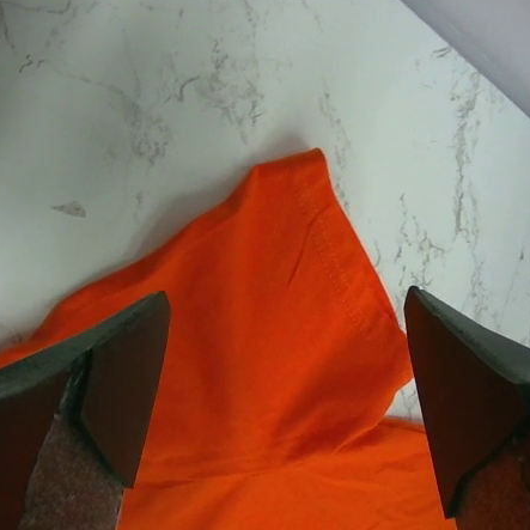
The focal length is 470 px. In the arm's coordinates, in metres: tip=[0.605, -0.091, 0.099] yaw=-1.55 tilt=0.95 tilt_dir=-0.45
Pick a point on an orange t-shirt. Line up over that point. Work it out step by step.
Orange t-shirt: at (272, 437)
Where the gripper would land: (202, 278)
Gap right in the image ≈ 0.038 m
Gap up in the image ≈ -0.086 m
Image right, in the arm's axes = (cos(yaw), sin(yaw)) = (cos(-1.55), sin(-1.55)) = (0.021, -1.000)
Image up, in the arm's axes = (-sin(yaw), cos(yaw)) = (1.000, 0.021)
Move = gap right · image right + gap up · image up = 0.038 · (0.021, -1.000) + (-0.086) · (1.000, 0.021) = (-0.085, -0.040) m
New position = tip + move = (0.605, -0.091) + (-0.085, -0.040) = (0.520, -0.131) m
Length of the move = √((-0.085)² + (-0.040)²) = 0.094 m
Lined up before the move (within 0.02 m)? 0.094 ≥ 0.02, so no
